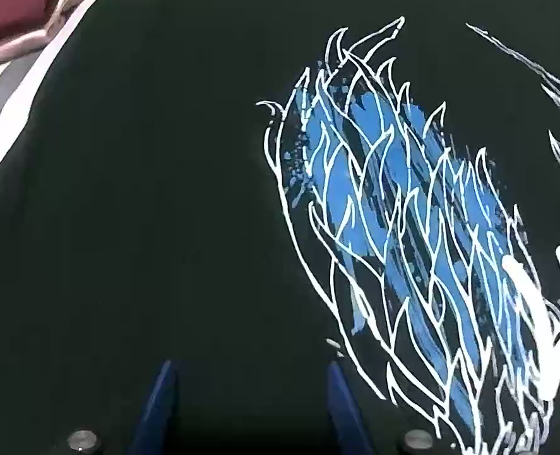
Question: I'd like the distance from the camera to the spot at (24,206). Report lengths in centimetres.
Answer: The depth is 14.7cm.

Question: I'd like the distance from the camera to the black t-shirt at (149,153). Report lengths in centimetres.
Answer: The depth is 16.3cm.

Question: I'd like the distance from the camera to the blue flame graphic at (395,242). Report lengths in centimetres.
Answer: The depth is 13.8cm.

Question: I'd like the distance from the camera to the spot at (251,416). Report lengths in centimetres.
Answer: The depth is 10.6cm.

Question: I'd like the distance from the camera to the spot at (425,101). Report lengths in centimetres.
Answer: The depth is 18.5cm.

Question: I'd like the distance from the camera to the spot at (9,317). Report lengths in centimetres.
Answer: The depth is 12.0cm.

